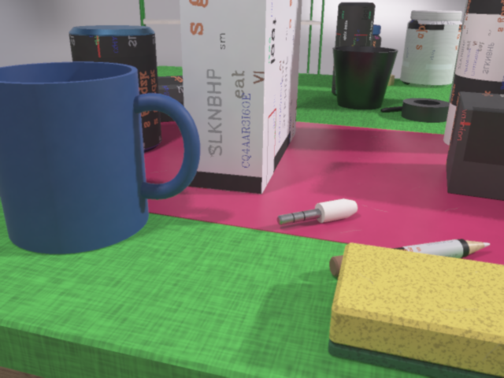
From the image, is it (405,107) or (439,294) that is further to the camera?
(405,107)

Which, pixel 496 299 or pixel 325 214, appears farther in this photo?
pixel 325 214

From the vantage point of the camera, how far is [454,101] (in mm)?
455

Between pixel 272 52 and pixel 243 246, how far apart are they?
0.469 feet

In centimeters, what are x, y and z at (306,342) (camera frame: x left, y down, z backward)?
(-2.3, 6.5, -19.7)

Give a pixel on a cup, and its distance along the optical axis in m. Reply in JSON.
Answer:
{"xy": [362, 75], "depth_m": 0.596}

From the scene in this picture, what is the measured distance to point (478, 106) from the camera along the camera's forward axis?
33.2cm

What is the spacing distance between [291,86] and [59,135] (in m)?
0.25

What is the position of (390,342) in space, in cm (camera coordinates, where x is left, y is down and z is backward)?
(-5.3, 5.9, -17.8)

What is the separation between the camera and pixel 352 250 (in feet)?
0.73

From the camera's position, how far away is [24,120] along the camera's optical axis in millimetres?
231

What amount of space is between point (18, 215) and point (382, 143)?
13.58 inches

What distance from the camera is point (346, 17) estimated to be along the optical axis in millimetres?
653

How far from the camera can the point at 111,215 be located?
26.5 cm

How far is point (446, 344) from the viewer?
0.563 feet

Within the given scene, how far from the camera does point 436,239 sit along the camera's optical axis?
283 mm
